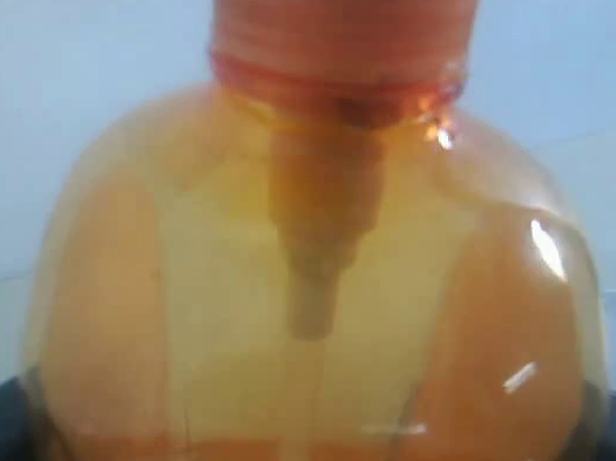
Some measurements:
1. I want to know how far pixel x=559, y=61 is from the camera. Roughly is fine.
About 735 millimetres
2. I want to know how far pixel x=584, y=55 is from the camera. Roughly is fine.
About 752 millimetres
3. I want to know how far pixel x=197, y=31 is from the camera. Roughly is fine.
About 497 millimetres
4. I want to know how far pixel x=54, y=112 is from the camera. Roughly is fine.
About 479 millimetres
